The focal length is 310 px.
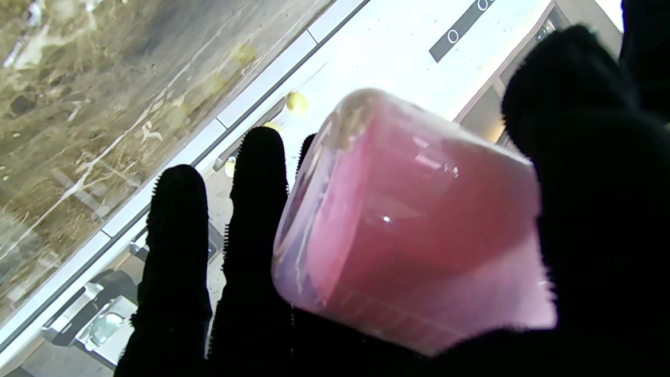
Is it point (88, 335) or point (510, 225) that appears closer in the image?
point (510, 225)

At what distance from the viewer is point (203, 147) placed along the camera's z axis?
0.49 meters

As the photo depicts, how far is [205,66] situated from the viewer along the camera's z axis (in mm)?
270

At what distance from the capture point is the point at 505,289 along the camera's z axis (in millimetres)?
78

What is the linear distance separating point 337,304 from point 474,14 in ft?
2.72

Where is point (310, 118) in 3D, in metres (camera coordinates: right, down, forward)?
(-0.046, -0.129, 0.578)

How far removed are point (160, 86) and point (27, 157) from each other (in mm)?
97

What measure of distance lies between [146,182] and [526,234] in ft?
1.50

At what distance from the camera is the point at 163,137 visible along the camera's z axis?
0.33 meters

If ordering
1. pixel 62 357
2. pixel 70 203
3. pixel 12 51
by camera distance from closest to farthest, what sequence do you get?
1. pixel 12 51
2. pixel 70 203
3. pixel 62 357

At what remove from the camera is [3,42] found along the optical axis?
102mm

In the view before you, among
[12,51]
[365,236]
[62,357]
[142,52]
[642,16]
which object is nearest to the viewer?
[365,236]

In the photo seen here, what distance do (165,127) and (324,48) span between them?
370mm

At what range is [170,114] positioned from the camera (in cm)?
29.5

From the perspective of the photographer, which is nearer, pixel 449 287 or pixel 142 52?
pixel 449 287

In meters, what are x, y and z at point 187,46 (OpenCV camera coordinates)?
(-0.105, -0.101, 0.218)

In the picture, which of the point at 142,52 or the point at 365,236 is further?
the point at 142,52

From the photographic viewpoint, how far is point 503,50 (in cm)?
75.2

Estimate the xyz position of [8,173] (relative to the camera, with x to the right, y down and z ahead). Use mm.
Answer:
(-173, -8, 159)

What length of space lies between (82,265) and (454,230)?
0.57m

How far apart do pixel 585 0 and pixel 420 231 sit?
1.18 m

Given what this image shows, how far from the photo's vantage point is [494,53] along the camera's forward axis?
2.425ft

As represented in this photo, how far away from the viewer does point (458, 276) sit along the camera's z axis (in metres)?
0.08
